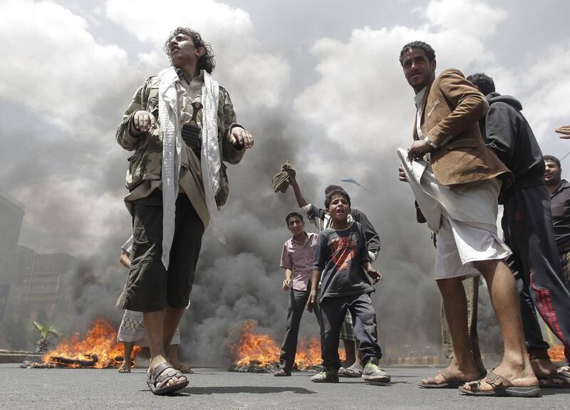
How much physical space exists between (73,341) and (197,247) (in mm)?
9580

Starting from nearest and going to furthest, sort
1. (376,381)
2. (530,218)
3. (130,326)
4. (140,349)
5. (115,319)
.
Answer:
(530,218) → (376,381) → (130,326) → (140,349) → (115,319)

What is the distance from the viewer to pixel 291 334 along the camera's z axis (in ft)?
15.7

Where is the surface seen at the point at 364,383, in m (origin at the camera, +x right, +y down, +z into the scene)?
(0.61, 1.37, 3.43)

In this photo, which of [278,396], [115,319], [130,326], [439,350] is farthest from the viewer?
[439,350]

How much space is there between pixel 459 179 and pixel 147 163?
1630 mm

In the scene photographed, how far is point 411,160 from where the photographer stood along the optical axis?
2549mm

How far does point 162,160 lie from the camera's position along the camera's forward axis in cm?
236

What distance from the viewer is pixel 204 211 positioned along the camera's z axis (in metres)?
2.56

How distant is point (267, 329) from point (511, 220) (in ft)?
42.5

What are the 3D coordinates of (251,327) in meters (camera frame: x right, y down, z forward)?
(-0.92, 3.34, 12.15)

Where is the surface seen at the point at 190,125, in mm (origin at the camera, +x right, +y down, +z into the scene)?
(-550, -461, 2598)

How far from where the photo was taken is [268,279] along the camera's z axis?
60.2 feet

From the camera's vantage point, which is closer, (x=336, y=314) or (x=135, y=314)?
(x=336, y=314)

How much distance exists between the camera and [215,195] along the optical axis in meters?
2.51

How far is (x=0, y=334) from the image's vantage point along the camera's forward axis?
2783 inches

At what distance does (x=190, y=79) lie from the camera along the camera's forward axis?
9.21 feet

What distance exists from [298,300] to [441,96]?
315 cm

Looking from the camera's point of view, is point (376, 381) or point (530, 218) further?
point (376, 381)

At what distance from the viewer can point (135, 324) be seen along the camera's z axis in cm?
564

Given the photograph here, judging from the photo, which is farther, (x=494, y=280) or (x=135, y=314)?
(x=135, y=314)

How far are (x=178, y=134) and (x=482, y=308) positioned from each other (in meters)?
25.0

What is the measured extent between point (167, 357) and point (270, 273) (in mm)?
17294
